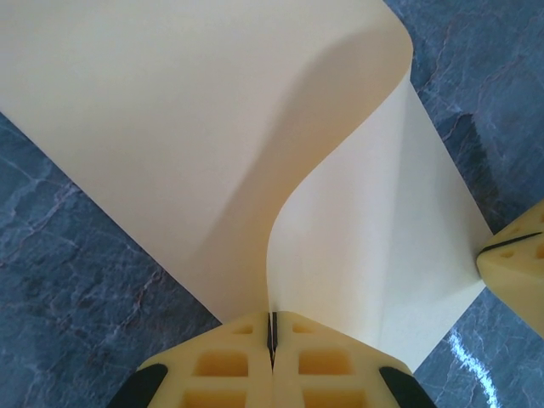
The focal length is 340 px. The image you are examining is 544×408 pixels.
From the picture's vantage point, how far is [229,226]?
0.306 ft

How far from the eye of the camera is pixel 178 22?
82mm

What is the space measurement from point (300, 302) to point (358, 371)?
0.141ft

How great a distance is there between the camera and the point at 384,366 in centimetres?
6.2

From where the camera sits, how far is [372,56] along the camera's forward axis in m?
0.103

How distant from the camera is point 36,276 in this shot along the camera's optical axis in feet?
0.256

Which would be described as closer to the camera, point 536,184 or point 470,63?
point 470,63

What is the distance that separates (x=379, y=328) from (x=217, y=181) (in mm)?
78

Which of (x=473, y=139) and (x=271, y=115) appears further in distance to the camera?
(x=473, y=139)

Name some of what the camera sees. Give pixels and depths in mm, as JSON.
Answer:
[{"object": "sheet", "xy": [203, 127], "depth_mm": 87}]

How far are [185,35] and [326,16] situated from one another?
4.1 centimetres

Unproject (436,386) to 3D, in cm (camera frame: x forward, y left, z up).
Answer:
(13.2, -6.7, -7.2)

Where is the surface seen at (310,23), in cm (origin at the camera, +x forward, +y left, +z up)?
(9.4, -1.2, 5.1)

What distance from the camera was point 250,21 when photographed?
0.088 meters

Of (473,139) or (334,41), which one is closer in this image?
(334,41)

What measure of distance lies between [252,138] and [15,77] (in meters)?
0.055

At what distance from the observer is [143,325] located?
88mm

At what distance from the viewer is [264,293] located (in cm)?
10.0
